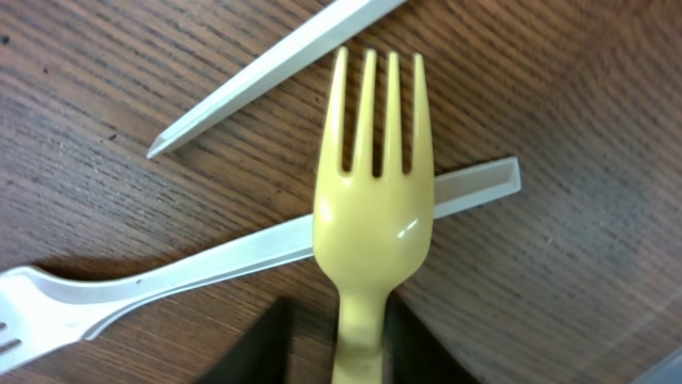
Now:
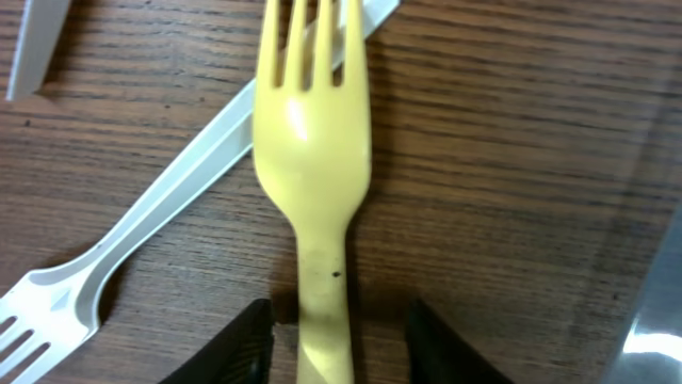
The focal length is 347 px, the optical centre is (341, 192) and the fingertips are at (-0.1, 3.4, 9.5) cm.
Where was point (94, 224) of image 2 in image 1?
[133, 251]
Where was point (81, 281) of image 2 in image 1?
[109, 309]
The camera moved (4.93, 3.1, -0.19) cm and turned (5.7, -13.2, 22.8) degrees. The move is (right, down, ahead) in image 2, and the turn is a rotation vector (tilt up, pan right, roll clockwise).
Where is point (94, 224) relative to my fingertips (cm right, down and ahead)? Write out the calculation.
Same point in image 1: (133, 251)
Lens distortion: small
Without the rotation = (133, 251) rotated by (-5.7, 13.2, -22.8) degrees = (265, 336)
Disparity in x = 265 - 94 = 171 px
Pixels from centre = 265 - 341 = -76 px
Depth = (focal length * move right - pixels from centre * move ahead) / disparity = (347 * 4.93 - (-76) * (-0.19)) / 171 = (1710.71 - 14.44) / 171 = 1696.27 / 171 = 9.9 cm
Right of the camera = (x - centre x) * depth / focal length = (94 - 341) * 9.9 / 347 = -7.0 cm
Down from the camera = (y - centre y) * depth / focal length = (224 - 192) * 9.9 / 347 = 0.9 cm
Offset = (right, down, depth) - fingertips = (-7.0, 0.9, 9.9) - (-0.1, 3.4, 9.5) = (-6.9, -2.5, 0.4) cm
Would the fingertips close on that exact spot? no
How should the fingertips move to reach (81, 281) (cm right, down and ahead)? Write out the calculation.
Same point in image 1: (109, 309)
Lens distortion: small
Without the rotation = (109, 309) rotated by (-5.7, 13.2, -22.8) degrees = (265, 397)
Disparity in x = 265 - 81 = 184 px
Pixels from centre = 265 - 341 = -76 px
Depth = (focal length * move right - pixels from centre * move ahead) / disparity = (347 * 4.93 - (-76) * (-0.19)) / 184 = (1710.71 - 14.44) / 184 = 1696.27 / 184 = 9.2 cm
Right of the camera = (x - centre x) * depth / focal length = (81 - 341) * 9.2 / 347 = -6.9 cm
Down from the camera = (y - centre y) * depth / focal length = (281 - 192) * 9.2 / 347 = 2.4 cm
Offset = (right, down, depth) - fingertips = (-6.9, 2.4, 9.2) - (-0.1, 3.4, 9.5) = (-6.8, -1.0, -0.3) cm
Would the fingertips close on that exact spot? no
